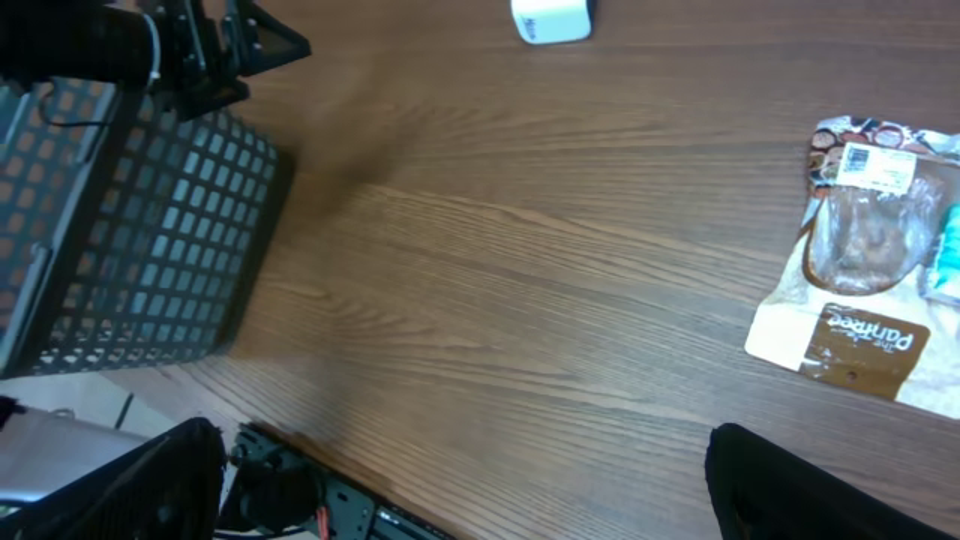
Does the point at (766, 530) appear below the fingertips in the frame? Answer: Yes.
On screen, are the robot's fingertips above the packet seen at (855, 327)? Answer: No.
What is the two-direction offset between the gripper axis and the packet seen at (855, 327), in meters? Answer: Move 0.301 metres to the right and 0.131 metres down.
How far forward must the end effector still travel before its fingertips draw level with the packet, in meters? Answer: 0.260 metres ahead.
